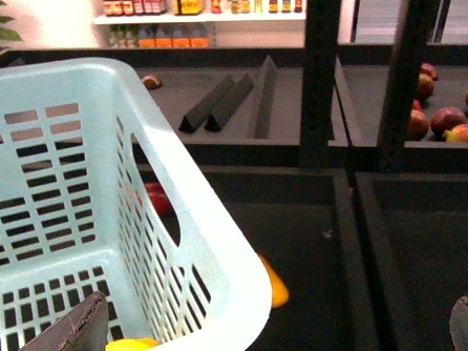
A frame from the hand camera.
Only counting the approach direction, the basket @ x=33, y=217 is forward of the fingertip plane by 250 mm.
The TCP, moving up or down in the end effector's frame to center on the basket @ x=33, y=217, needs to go 120 mm down.
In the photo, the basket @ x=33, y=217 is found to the left of the gripper.
